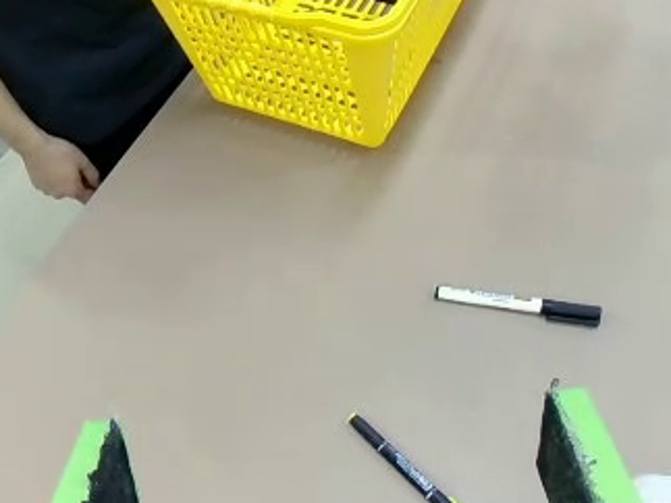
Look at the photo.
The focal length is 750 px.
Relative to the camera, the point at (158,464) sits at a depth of 0.566 m.
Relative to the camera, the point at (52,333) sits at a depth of 0.634 m.
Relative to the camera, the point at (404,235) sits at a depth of 0.653 m.
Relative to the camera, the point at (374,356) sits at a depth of 0.598 m.
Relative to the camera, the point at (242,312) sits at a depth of 0.630 m.
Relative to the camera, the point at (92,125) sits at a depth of 0.926 m.
